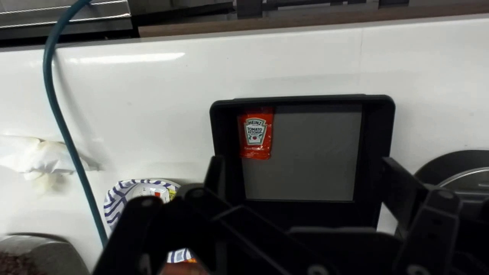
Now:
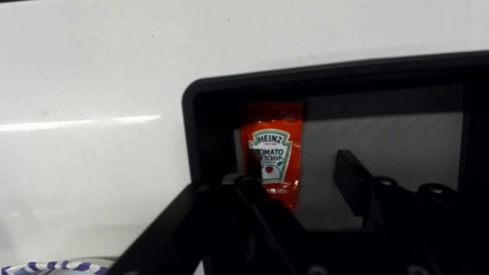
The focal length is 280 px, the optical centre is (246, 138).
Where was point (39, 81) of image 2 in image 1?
[128, 84]
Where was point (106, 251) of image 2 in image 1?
[166, 175]
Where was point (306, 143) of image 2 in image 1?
[275, 124]
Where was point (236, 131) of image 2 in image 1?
[238, 117]
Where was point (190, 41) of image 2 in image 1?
[210, 67]
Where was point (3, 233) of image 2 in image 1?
[111, 162]
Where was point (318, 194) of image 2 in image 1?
[282, 151]
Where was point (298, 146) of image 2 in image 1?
[271, 126]
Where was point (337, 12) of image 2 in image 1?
[293, 55]
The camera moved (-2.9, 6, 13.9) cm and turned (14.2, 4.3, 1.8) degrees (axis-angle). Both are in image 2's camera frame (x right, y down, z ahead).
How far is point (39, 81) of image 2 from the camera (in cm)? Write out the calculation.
In image 1: (128, 84)
Lens distortion: small
With the camera's turn undone = (128, 84) rotated by (-14.2, -4.3, -1.8) degrees = (104, 158)
Shift in y = 158 - 81 = 77 px
Pixels from centre = 158 - 138 = 20 px
Depth = (focal length * move down - pixels from centre * move ahead) / shift = (280 * 6 - 20 * 13.9) / 77 = (1680 - 278) / 77 = 1402 / 77 = 18.2 cm
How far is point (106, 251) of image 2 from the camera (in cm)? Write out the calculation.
In image 1: (166, 175)
Lens distortion: small
With the camera's turn undone = (166, 175) rotated by (-14.2, -4.3, -1.8) degrees = (139, 255)
Shift in x = 139 - 106 = 33 px
Pixels from centre = 139 - 246 = -107 px
Depth = (focal length * move right - pixels from centre * move ahead) / shift = (280 * (-2.9) - (-107) * 13.9) / 33 = (-812 - (-1487.3)) / 33 = 675.3 / 33 = 20.5 cm
